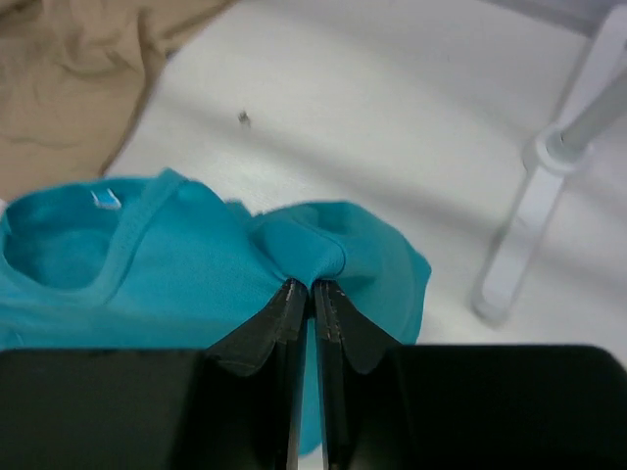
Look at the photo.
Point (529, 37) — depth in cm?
44.2 centimetres
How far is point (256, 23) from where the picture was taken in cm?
47.1 centimetres
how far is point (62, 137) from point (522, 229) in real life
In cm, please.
51.3 centimetres
